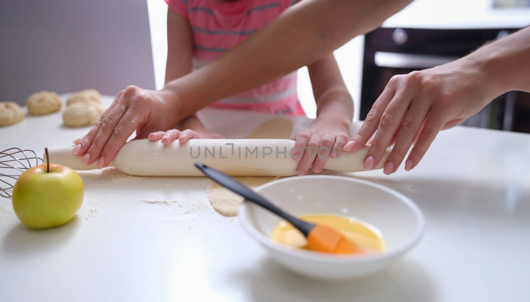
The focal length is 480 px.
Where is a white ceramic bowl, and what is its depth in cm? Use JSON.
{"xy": [336, 202], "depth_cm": 46.7}
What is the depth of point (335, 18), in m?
0.68
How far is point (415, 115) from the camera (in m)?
0.54
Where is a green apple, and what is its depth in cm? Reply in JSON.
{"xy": [47, 195], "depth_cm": 47.9}
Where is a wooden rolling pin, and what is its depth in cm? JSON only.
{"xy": [210, 155], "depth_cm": 60.0}
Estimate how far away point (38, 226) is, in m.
0.49
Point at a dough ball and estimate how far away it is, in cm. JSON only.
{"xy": [82, 113], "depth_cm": 83.3}
